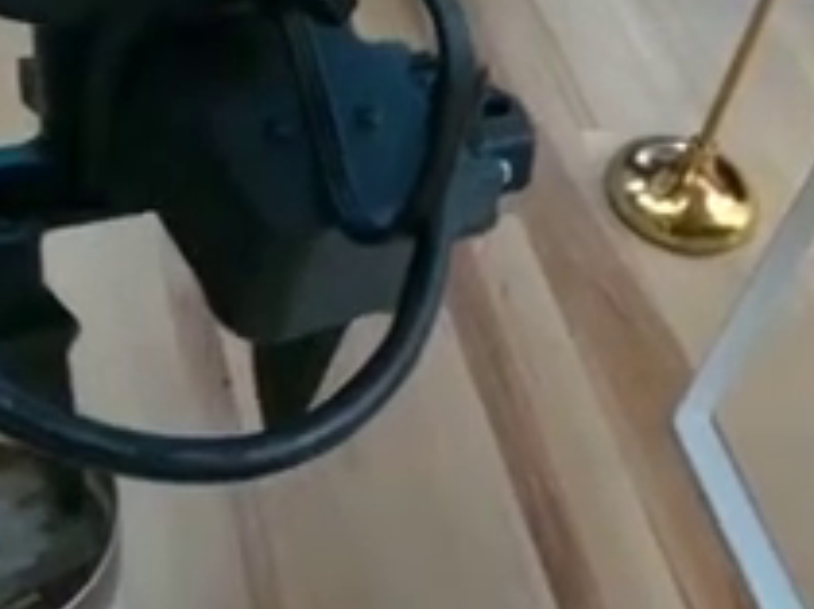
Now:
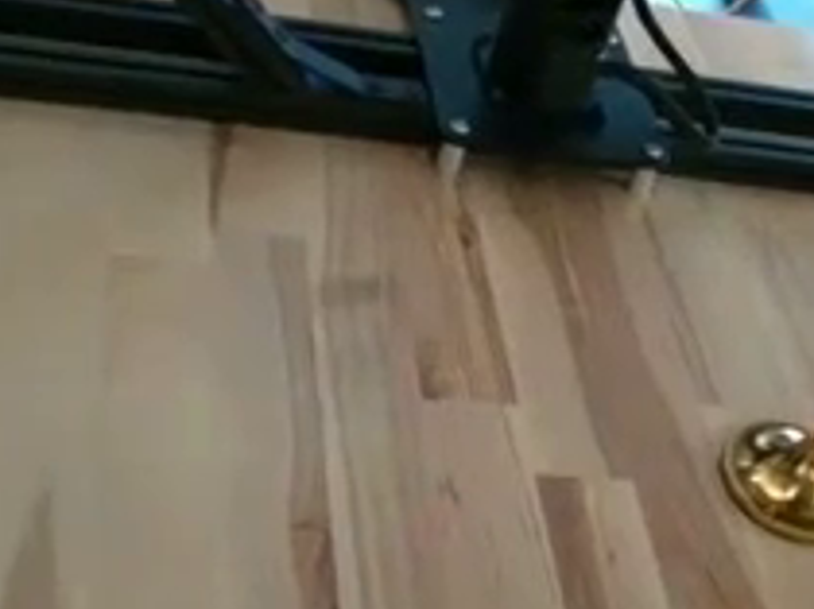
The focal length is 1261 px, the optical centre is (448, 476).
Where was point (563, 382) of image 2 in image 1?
hidden
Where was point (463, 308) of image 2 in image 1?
hidden
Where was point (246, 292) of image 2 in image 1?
hidden
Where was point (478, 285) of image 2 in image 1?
hidden
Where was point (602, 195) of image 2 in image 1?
out of view
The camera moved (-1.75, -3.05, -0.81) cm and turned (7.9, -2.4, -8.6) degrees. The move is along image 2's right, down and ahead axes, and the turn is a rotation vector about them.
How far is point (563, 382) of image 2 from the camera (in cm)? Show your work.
In image 1: hidden, so can't triangulate
Depth by eye ≈ 56.9 cm
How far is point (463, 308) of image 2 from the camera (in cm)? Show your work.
In image 1: hidden, so can't triangulate
Depth by eye ≈ 58.5 cm
